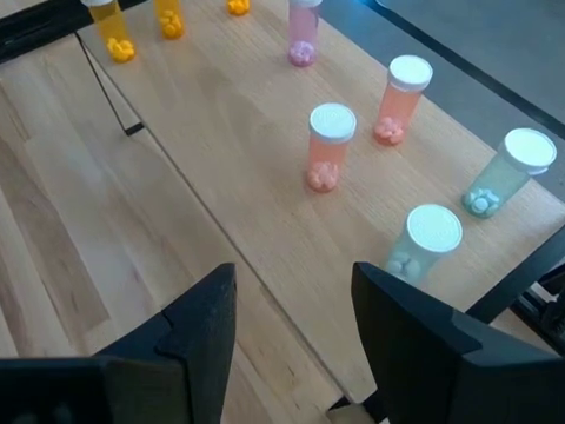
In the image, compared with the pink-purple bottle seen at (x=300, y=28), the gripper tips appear lower.
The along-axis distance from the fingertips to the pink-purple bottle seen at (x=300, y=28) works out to 23.6 cm.
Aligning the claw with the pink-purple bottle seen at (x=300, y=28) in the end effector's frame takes 1.7 cm to the right and 8.6 cm up.
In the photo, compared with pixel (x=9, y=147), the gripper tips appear lower.
